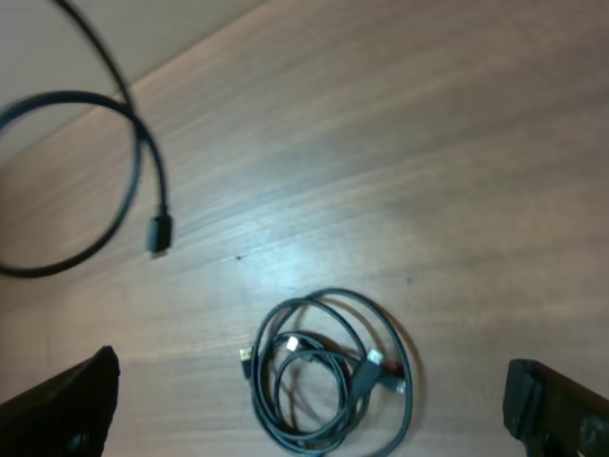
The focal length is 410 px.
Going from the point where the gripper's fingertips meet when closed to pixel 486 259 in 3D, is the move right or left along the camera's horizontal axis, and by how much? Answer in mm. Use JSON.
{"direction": "right", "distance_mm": 145}

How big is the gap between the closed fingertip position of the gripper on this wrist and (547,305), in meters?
0.276

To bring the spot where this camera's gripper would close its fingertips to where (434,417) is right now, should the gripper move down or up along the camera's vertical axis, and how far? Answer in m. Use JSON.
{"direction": "down", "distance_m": 0.123}

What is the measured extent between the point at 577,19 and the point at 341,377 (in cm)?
35.2

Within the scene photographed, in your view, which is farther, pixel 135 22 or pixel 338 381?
pixel 135 22

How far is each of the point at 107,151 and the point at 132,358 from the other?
0.300 metres

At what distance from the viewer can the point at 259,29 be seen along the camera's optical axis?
0.476 meters

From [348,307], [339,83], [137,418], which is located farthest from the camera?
[137,418]

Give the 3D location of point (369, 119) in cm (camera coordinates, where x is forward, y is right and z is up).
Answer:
(39.2, 6.3, 10.4)

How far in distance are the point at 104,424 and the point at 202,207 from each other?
0.422 metres

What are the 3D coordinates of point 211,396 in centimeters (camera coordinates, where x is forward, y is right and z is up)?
(46.8, -10.5, -19.0)

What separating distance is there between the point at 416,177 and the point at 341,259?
4.10 inches

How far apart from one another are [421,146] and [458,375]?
0.197 meters

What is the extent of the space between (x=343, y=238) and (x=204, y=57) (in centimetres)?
30.3

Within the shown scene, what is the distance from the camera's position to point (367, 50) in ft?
1.313

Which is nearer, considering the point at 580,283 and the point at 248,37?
the point at 580,283

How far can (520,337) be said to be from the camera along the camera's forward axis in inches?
12.21

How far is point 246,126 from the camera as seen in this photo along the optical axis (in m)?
0.474

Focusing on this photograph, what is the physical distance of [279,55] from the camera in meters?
0.458

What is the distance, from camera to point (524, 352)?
308mm

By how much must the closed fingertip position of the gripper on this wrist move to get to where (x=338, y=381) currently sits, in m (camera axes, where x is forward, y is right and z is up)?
(0.282, 0.028, -0.106)

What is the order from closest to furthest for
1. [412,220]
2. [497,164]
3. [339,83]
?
[497,164]
[412,220]
[339,83]

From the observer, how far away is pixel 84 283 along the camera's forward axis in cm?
61.4

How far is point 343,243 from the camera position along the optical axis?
0.397 metres

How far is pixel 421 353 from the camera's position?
0.349m

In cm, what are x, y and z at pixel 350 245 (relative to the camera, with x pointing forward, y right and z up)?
(39.2, 4.4, -1.6)

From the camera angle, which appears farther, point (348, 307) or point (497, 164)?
point (348, 307)
